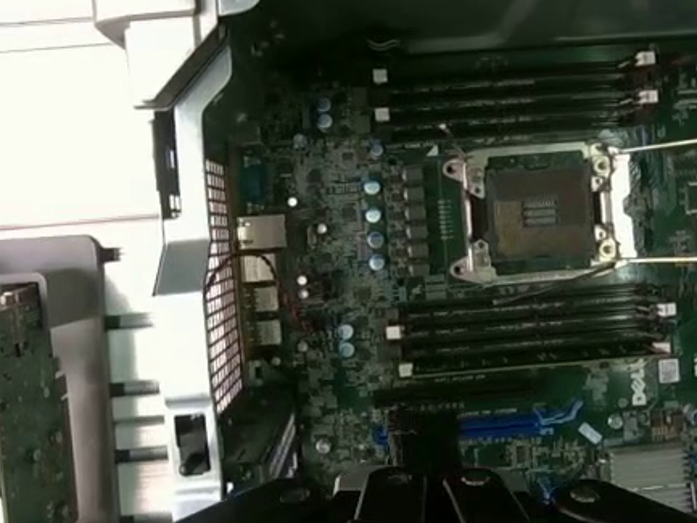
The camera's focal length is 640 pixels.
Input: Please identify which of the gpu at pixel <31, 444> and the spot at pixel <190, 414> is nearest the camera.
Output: The spot at pixel <190, 414>
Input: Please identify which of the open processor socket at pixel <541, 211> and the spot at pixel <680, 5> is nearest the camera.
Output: The spot at pixel <680, 5>
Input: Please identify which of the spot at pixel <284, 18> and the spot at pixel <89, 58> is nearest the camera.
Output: The spot at pixel <284, 18>
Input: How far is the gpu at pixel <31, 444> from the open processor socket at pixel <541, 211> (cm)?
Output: Approximately 29 cm
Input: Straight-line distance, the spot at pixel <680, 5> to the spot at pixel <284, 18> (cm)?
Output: Approximately 19 cm
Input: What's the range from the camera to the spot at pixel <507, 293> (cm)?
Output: Approximately 35 cm
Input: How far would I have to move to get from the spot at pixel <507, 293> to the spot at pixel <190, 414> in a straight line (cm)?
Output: Approximately 20 cm
